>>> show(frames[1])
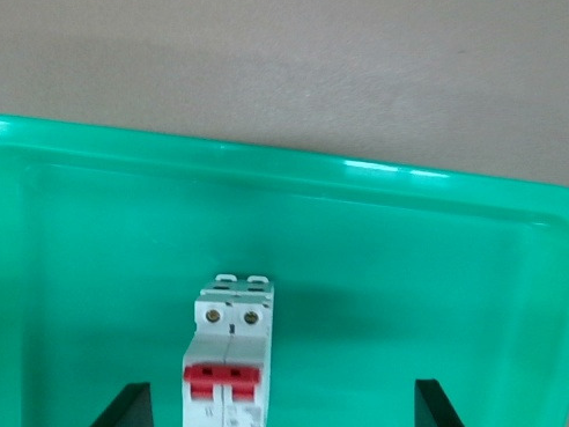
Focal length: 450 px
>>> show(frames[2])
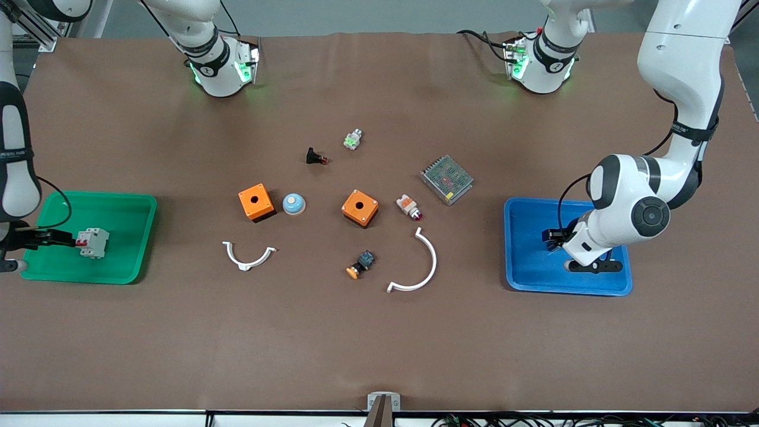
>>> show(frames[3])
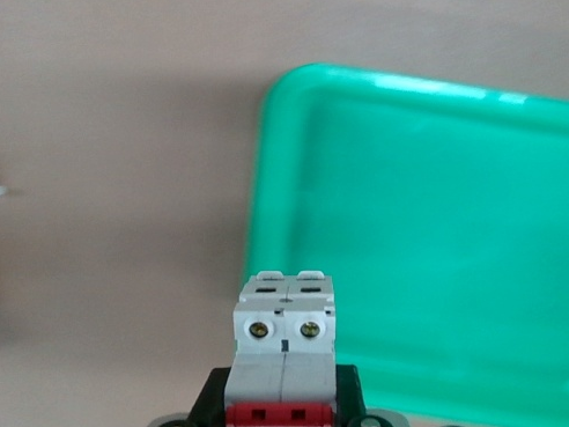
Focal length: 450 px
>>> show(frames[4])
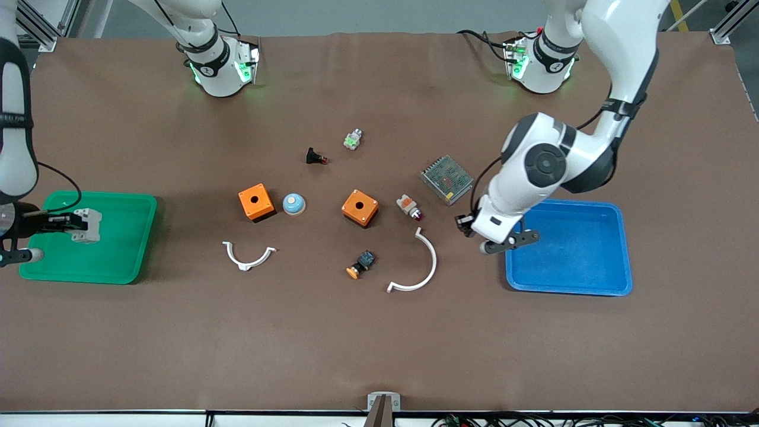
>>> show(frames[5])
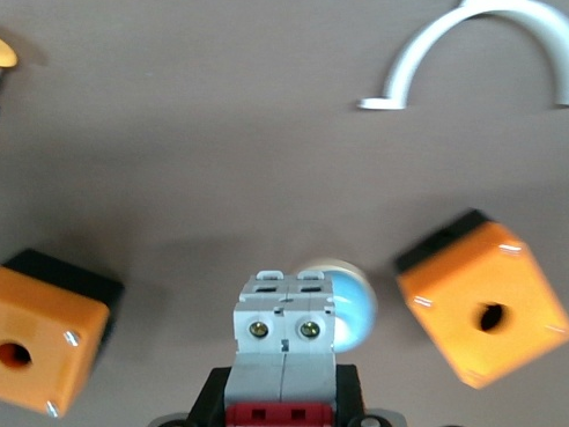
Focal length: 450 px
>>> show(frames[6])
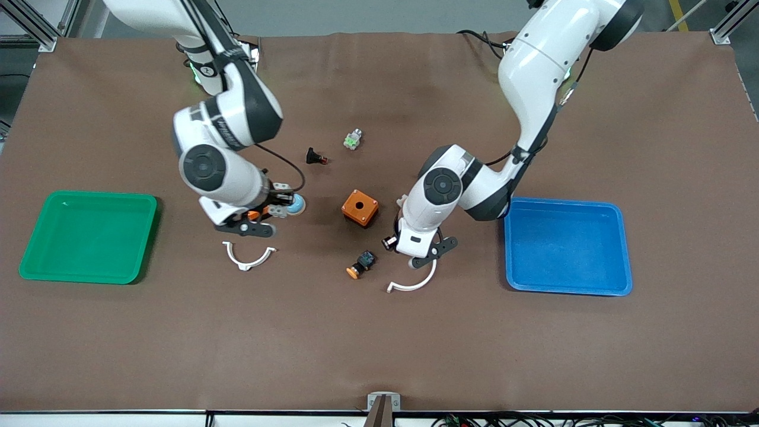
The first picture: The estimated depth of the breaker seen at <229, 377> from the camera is 18.1 cm.
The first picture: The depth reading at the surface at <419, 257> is 24.2 cm.
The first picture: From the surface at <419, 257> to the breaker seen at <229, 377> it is 12.2 cm.
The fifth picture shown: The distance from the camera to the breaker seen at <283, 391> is 13.3 cm.
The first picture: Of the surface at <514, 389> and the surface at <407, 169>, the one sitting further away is the surface at <514, 389>.
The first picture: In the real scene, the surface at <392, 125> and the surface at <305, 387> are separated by 15.6 cm, point to point.
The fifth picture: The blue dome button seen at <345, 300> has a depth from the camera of 29.0 cm.
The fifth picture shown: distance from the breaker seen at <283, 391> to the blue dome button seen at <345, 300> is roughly 16.2 cm
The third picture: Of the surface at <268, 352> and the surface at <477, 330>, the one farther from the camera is the surface at <477, 330>.
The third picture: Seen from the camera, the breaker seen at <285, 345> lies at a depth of 15.1 cm.
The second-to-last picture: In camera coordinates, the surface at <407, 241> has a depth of 31.4 cm.
